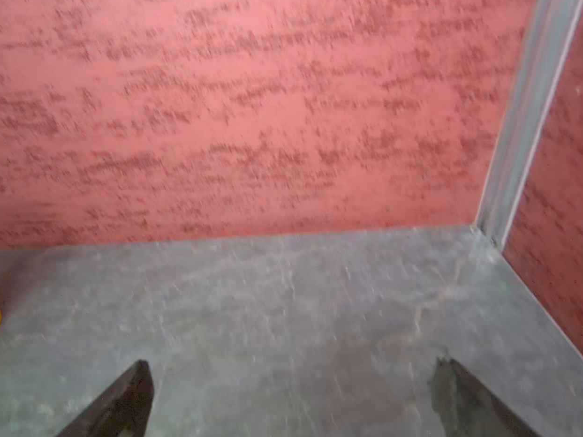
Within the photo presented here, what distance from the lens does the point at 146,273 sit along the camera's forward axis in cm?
44.4

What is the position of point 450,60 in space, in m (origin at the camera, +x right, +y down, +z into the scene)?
(0.195, -0.182, 0.380)

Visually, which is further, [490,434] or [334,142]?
[334,142]

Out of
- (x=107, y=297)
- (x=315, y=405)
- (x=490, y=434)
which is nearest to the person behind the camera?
(x=490, y=434)

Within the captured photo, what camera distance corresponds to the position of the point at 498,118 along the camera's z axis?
420 mm

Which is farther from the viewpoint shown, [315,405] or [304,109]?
[304,109]

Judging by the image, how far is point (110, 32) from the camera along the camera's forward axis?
0.360 meters

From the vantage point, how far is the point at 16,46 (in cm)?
36.8

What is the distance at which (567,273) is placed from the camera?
36.9 centimetres

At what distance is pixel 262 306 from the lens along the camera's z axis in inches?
15.16

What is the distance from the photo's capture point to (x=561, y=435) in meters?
0.259

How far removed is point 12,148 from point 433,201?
61.7 centimetres

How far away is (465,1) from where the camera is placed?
0.345 meters

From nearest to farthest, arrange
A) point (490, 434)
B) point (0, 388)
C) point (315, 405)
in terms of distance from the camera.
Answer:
point (490, 434) < point (315, 405) < point (0, 388)

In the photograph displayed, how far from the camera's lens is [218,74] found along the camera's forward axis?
1.270ft

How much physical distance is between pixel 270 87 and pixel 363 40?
0.122 m

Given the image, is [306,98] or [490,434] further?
[306,98]

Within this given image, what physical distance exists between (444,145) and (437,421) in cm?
31.9

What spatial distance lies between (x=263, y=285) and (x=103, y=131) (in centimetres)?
29.2

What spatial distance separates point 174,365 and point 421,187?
0.394m

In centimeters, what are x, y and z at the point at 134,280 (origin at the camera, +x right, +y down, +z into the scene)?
(-21.4, 7.7, 43.5)

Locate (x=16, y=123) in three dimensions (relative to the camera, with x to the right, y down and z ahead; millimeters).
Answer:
(-370, -120, 419)

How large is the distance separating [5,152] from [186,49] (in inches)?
11.99
